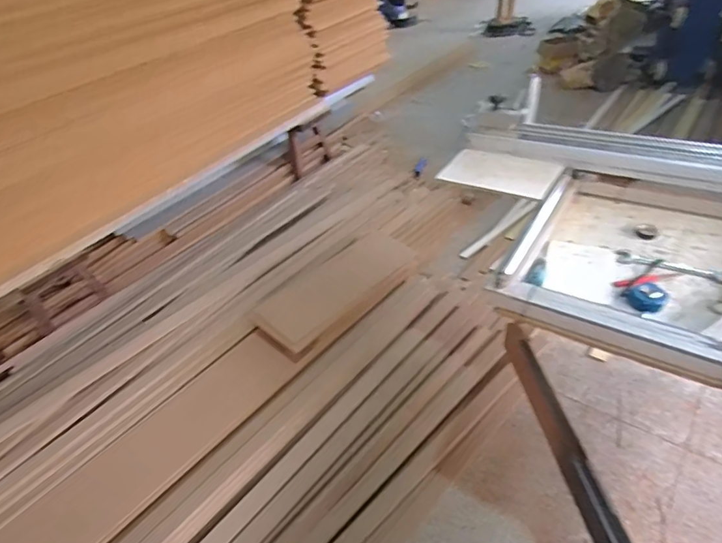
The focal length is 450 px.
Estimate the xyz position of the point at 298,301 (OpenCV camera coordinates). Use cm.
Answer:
(-24.9, 11.6, 173.5)

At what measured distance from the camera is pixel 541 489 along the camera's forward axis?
135.8 centimetres

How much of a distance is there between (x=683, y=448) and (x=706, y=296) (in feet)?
2.452

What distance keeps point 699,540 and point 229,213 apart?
222.4cm

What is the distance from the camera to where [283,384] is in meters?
1.487

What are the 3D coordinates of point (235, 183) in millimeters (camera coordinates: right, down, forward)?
(-696, -485, 2451)

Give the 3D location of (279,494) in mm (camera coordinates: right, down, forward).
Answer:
(-233, 633, 1242)

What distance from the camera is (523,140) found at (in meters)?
1.301

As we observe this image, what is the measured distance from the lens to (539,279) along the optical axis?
1.016 m

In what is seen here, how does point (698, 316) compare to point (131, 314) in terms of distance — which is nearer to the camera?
point (698, 316)

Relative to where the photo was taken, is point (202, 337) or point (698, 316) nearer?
point (698, 316)

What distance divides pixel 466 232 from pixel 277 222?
0.945 metres

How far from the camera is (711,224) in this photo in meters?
1.127

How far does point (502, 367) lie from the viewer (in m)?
1.622

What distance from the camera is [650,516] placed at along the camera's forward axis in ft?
4.202

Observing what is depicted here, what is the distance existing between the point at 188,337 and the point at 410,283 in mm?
886

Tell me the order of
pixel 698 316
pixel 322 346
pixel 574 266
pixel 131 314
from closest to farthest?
pixel 698 316 < pixel 574 266 < pixel 322 346 < pixel 131 314

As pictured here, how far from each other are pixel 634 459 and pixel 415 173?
1829 mm

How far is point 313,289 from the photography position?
1.779 m

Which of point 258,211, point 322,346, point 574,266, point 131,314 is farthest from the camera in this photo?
point 258,211

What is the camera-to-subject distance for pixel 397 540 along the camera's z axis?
126.6cm

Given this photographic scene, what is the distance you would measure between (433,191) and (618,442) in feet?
4.777

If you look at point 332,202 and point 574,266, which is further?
point 332,202
